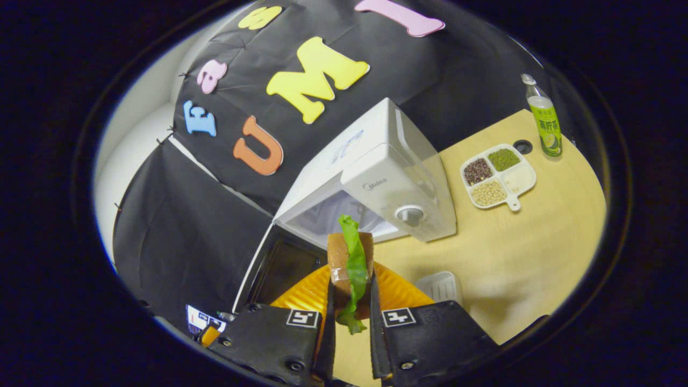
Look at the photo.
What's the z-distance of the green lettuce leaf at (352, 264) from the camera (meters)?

0.108 meters from the camera.

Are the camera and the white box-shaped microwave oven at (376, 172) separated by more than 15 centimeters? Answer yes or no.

yes

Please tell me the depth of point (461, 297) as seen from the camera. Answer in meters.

0.202 meters.

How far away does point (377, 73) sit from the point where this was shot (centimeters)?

It's 42.5 centimeters away.

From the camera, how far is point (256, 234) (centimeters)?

Around 110.3 centimeters.

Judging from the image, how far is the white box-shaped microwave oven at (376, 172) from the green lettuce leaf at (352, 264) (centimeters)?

Straight line: 13.4 centimeters.

